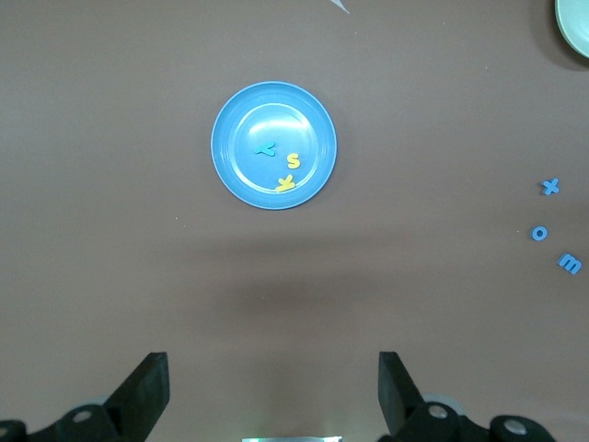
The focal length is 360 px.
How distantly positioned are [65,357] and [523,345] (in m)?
0.850

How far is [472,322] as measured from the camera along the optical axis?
645 millimetres

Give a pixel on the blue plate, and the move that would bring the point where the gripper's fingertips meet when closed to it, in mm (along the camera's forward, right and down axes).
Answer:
(244, 170), offset (422, -77, -151)

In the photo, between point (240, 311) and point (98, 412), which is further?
point (240, 311)

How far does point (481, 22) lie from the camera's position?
1.806ft

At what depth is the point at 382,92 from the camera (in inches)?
22.44

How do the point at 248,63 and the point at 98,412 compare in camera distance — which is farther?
the point at 248,63

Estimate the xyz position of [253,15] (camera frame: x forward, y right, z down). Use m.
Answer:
(0.549, -0.068, -0.325)

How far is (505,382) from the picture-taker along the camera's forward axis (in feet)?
2.191

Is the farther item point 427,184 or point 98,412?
point 427,184

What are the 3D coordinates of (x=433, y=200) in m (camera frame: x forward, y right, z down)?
(0.603, 0.231, -0.042)

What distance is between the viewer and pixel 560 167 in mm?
593

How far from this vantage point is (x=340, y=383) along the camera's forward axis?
0.668 m

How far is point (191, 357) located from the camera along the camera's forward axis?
0.659 m

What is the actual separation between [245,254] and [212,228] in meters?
0.072

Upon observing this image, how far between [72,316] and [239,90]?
19.74 inches

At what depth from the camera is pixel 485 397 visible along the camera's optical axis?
67.4 centimetres

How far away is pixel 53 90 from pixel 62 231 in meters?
0.233
